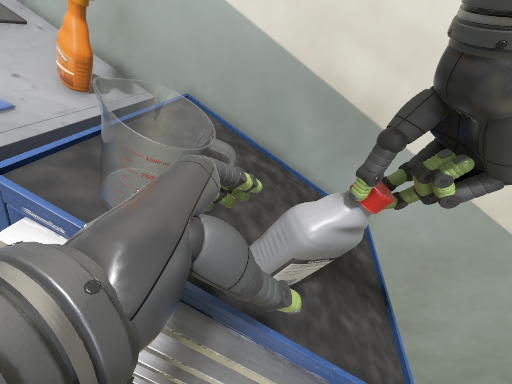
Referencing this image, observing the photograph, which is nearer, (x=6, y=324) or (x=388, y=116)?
(x=6, y=324)

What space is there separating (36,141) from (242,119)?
43.0 cm

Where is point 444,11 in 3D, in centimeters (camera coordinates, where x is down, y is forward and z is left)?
(-33.9, 40.2, -35.4)

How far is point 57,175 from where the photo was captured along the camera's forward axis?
27.8cm

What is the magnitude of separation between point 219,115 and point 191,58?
0.497 ft

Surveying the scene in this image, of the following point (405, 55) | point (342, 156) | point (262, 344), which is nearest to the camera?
point (262, 344)

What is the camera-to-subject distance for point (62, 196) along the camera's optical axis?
0.869ft

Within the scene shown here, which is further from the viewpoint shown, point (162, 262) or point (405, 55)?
point (405, 55)

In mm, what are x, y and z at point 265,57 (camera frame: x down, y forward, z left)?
(-320, 509, -23)

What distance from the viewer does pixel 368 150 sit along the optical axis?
0.57 meters

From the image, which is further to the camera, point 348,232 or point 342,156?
point 342,156

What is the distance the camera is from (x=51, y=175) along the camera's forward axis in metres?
0.27

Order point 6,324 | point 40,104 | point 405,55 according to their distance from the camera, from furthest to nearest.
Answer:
point 405,55, point 40,104, point 6,324

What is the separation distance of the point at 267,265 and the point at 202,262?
0.18 meters

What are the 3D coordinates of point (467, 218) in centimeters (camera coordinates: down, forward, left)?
(7.6, 61.5, -60.7)

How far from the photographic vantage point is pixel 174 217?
3.42 inches

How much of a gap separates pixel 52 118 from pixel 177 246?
0.50 m

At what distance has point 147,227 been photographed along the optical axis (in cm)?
7.7

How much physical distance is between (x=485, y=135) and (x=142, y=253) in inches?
8.18

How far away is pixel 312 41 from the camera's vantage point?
47.2 cm

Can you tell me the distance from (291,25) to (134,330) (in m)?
0.58

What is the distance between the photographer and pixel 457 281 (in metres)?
0.75

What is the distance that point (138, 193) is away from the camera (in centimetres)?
9.9
